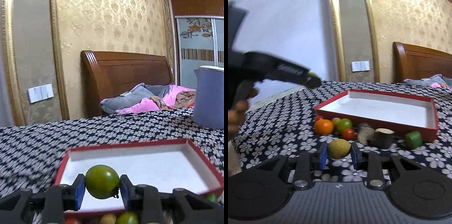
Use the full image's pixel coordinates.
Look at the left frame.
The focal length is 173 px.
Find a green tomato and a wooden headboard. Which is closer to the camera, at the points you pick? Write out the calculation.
Green tomato: pixel (102, 184), depth ≈ 13.8 cm
Wooden headboard: pixel (127, 79), depth ≈ 159.5 cm
Comparison: 13.8 < 159.5
Answer: green tomato
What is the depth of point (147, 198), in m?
0.084
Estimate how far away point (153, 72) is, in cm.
202.9
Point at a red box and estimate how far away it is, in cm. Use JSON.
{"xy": [210, 171], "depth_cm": 31.4}
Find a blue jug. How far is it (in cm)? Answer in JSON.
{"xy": [213, 96], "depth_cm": 52.9}
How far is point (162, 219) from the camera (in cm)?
6.4
